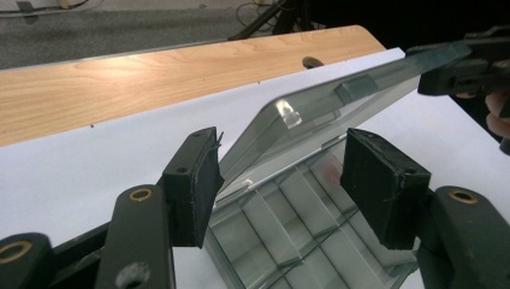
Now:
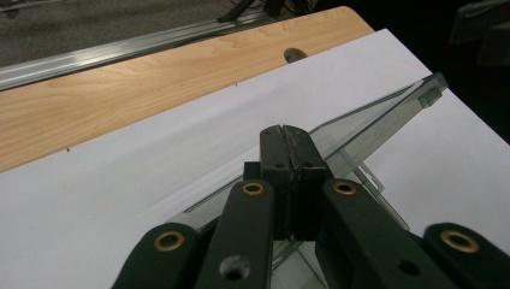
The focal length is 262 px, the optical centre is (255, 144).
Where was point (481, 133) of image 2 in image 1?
[495, 150]
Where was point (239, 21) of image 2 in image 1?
hidden
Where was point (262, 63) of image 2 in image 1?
[282, 67]
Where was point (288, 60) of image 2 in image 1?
[306, 67]
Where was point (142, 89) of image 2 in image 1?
[166, 79]
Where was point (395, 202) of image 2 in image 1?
hidden
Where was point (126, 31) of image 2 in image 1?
[139, 43]
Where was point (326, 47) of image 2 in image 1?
[342, 59]
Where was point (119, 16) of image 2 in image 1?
[134, 28]
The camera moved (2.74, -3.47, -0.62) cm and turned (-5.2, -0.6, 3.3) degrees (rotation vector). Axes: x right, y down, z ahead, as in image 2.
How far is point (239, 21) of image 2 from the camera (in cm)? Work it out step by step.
In image 1: hidden, so can't triangulate
Depth ≈ 144.9 cm
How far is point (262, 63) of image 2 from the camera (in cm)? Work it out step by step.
In image 1: (282, 67)
Lens distortion: small
Without the rotation = (282, 67) rotated by (5.2, 0.6, -3.3) degrees = (280, 39)
Shift in y = 39 - 63 = -24 px
Pixels from centre = 39 - 144 = -105 px
Depth = (focal length * move down - pixels from centre * move ahead) / shift = (262 * (-3.47) - (-105) * (-0.62)) / (-24) = (-909.14 - 65.1) / (-24) = -974.24 / (-24) = 40.6 cm
